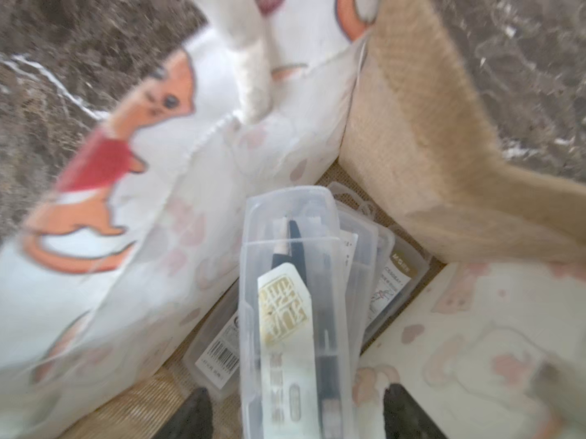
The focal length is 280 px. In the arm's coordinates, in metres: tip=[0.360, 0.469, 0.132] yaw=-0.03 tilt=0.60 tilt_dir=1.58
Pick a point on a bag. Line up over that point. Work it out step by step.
Bag: at (94, 291)
Spot straight below the gripper: (303, 340)
Gap right in the image ≈ -0.065 m
Gap up in the image ≈ 0.035 m
Image right, in the arm's axes = (cos(yaw), sin(yaw)) = (cos(-0.03), sin(-0.03)) = (1.000, -0.030)
Image up, in the arm's axes = (-sin(yaw), cos(yaw)) = (0.030, 1.000)
Move = gap right × image right + gap up × image up = -0.065 × (1.000, -0.030) + 0.035 × (0.030, 1.000) = (-0.064, 0.037) m
New position = tip + move = (0.360, 0.469) + (-0.064, 0.037) = (0.296, 0.506) m
Length of the move = √((-0.064)² + 0.037²) = 0.074 m
Already lined up (within 0.02 m)? 0.074 ≥ 0.02, so no
